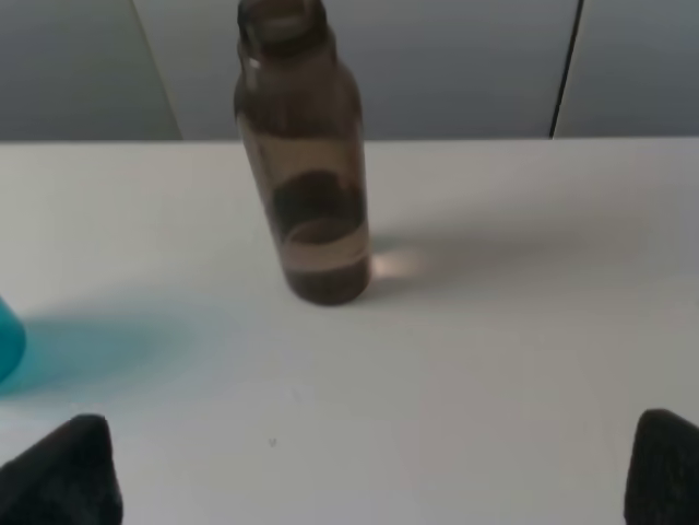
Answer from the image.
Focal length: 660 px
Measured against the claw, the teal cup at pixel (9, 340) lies left.
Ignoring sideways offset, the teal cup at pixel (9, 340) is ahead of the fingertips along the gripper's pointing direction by 28.5 centimeters.
